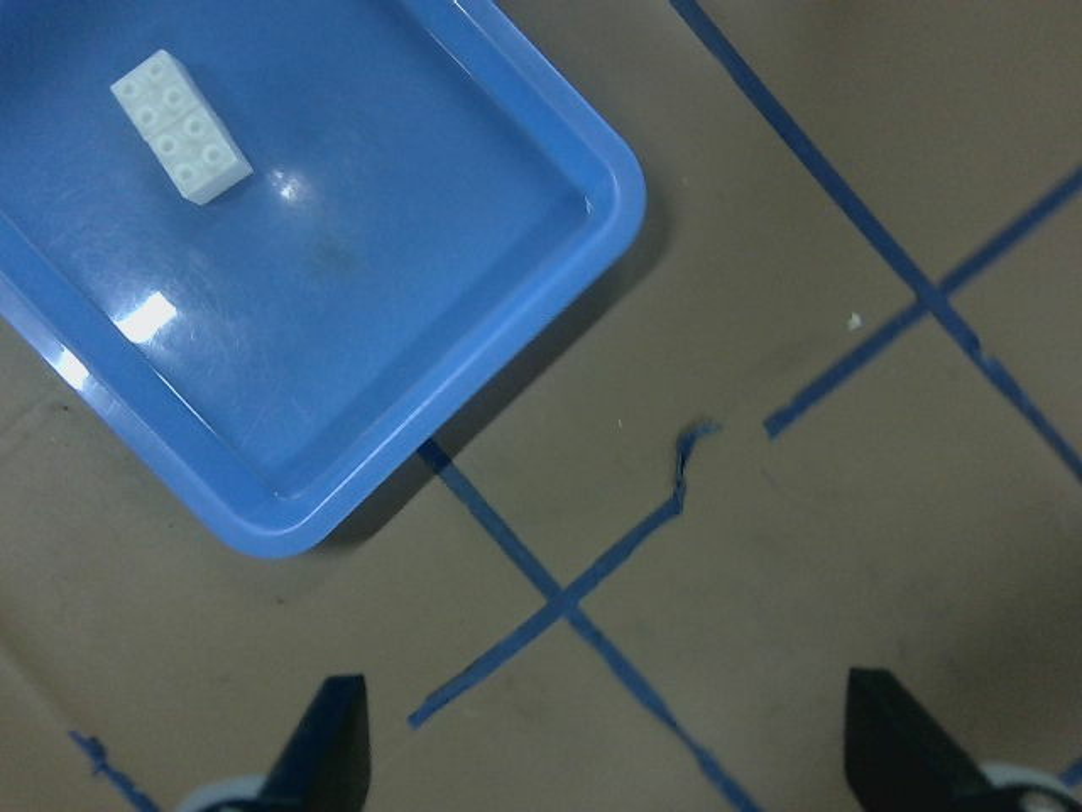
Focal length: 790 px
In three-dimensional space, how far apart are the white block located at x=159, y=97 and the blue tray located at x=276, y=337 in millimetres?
Close to 124mm.
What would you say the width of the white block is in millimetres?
The white block: about 34mm.
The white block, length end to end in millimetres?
68mm end to end.
